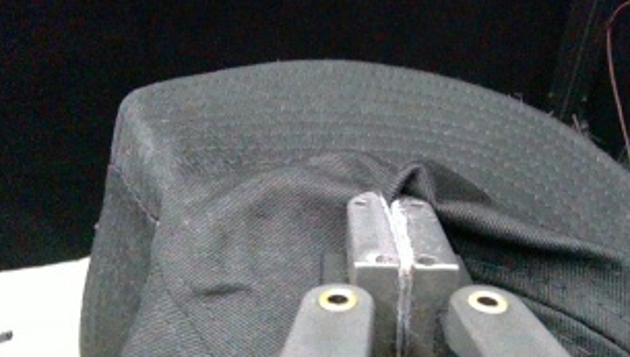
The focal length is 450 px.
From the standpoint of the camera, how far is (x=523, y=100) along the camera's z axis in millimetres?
1315

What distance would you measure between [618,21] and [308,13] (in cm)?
81.6

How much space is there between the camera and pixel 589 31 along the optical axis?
114.0 centimetres

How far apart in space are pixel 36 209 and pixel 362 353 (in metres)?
1.330

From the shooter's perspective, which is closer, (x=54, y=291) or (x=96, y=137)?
(x=96, y=137)

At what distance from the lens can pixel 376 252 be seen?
0.273ft

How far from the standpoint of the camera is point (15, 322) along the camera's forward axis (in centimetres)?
128.8

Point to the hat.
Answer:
(317, 153)

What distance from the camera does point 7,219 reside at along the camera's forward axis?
1176 millimetres

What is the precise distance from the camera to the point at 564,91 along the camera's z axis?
1242mm

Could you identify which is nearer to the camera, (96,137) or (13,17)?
(13,17)

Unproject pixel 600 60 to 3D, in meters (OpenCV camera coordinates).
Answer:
(0.783, -0.324, 1.195)

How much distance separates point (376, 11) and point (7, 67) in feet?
2.630

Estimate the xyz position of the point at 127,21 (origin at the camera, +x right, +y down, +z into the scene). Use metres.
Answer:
(-0.387, -0.324, 0.959)

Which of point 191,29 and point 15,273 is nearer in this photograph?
point 191,29

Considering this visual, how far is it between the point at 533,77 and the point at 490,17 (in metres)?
0.253

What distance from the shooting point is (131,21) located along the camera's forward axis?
3.153 ft

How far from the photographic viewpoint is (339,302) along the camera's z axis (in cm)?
7.3
